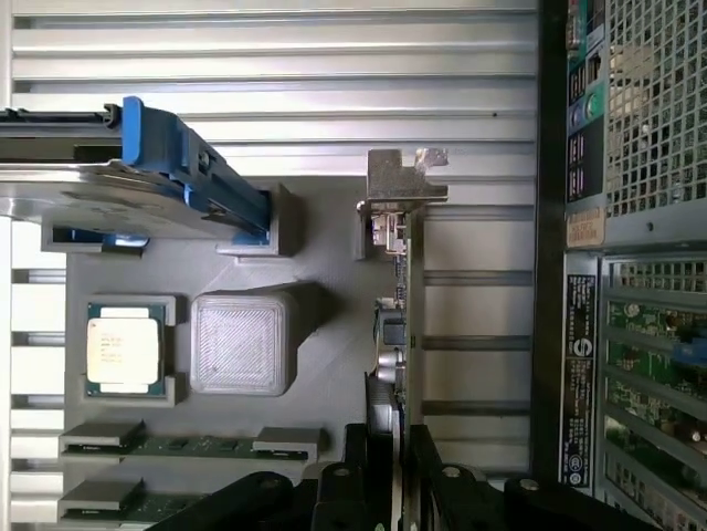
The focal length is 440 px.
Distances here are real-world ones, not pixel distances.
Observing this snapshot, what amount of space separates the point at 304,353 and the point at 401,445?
143 mm

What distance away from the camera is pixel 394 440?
124 millimetres

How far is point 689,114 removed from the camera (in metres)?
0.148

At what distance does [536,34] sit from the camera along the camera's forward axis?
260 millimetres

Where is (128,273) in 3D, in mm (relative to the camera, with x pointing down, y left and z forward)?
(2, 136, 263)

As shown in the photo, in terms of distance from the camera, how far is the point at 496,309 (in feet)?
0.863

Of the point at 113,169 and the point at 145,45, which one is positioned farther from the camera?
the point at 145,45

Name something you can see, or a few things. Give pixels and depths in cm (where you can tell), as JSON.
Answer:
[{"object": "small square silver chip", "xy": [125, 350], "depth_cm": 24.7}, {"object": "fixture", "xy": [322, 237], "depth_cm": 26.1}, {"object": "gpu", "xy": [403, 278]}]

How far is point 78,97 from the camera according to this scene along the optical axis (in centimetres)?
27.4

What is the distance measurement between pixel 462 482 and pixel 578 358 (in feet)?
0.587

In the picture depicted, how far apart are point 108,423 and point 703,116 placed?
31.9 cm

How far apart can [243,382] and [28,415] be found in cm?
24.2

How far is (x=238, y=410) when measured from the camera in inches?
10.24

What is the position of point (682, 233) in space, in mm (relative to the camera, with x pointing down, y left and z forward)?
(-13, -114, 149)

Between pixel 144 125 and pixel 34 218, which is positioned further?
pixel 34 218

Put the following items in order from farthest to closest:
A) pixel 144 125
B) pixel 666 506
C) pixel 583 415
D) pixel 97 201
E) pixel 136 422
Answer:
1. pixel 136 422
2. pixel 583 415
3. pixel 666 506
4. pixel 97 201
5. pixel 144 125

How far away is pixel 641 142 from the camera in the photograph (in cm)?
17.5

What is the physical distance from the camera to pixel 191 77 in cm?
27.1
